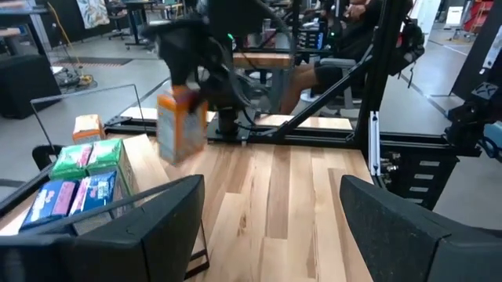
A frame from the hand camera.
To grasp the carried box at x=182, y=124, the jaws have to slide left.
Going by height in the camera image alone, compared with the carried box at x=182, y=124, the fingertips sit lower.
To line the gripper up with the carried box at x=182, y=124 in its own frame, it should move 0.121 m to the left and 0.054 m down.
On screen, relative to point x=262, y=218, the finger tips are higher.
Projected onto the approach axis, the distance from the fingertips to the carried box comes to 0.287 m.
